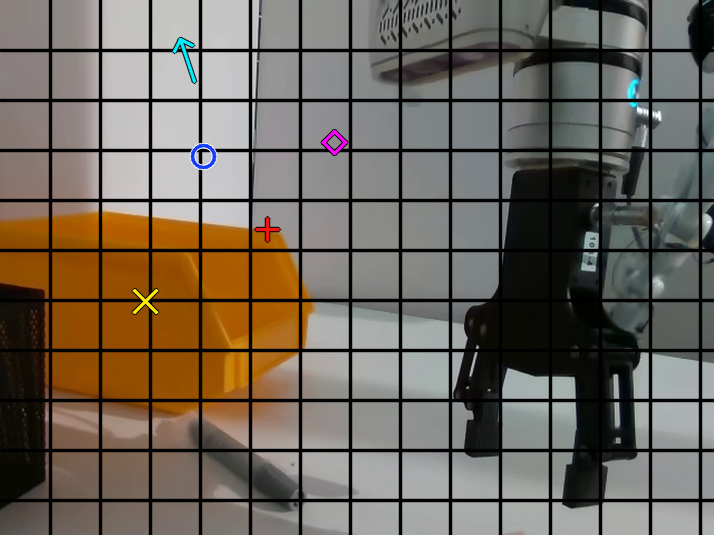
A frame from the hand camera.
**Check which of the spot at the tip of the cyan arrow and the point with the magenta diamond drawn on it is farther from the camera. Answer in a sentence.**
Measured from the camera, the farther of the spot at the tip of the cyan arrow and the point with the magenta diamond drawn on it is the point with the magenta diamond drawn on it.

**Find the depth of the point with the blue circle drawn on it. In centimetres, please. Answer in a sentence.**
The distance from the camera to the point with the blue circle drawn on it is 77.8 centimetres.

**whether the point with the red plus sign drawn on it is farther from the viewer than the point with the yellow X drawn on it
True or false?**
true

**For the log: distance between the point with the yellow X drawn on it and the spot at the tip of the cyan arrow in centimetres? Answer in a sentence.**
Straight-line distance, the point with the yellow X drawn on it to the spot at the tip of the cyan arrow: 36.1 centimetres.

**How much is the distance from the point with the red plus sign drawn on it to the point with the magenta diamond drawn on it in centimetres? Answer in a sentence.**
The estimated distance from the point with the magenta diamond drawn on it to the point with the red plus sign drawn on it is 14.4 centimetres.

